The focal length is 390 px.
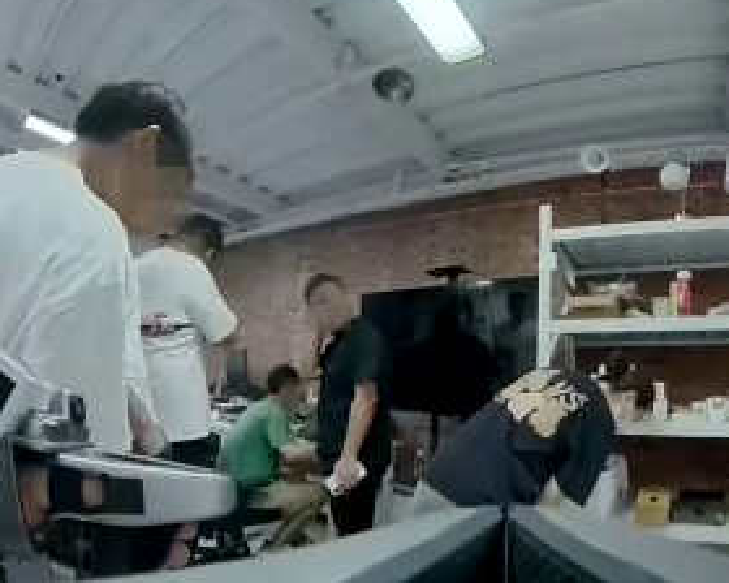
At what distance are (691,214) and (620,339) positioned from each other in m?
0.843

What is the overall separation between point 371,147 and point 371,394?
2.024 m

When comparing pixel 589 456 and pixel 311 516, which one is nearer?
pixel 589 456

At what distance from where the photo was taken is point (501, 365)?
1.806 meters

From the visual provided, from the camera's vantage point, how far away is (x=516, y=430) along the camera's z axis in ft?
3.323

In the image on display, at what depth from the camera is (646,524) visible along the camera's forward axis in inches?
40.99

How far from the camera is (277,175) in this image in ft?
11.813

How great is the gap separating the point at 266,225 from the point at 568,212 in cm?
284.7

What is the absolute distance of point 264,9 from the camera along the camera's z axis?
1.608 metres

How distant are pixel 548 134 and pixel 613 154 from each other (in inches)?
22.50

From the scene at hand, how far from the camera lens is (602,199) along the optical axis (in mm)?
2000

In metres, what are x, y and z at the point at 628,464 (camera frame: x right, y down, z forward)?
(1.284, 0.898, 1.563)

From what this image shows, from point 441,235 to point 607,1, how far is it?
1773 millimetres

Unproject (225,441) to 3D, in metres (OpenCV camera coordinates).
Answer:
(-0.769, 0.770, 2.094)

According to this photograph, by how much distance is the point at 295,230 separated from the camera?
12.402ft

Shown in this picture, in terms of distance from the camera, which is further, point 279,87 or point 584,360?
point 279,87

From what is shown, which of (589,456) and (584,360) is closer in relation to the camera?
(589,456)

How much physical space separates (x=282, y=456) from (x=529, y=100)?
95.65 inches

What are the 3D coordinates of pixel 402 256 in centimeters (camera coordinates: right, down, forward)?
(26.5, -25.5, 287.8)

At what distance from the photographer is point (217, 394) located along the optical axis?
3.368 metres

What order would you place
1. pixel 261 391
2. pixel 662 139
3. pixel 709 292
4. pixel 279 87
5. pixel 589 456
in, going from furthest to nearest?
pixel 261 391
pixel 279 87
pixel 662 139
pixel 709 292
pixel 589 456

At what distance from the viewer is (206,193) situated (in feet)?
13.200

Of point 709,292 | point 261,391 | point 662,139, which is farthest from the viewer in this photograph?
point 261,391
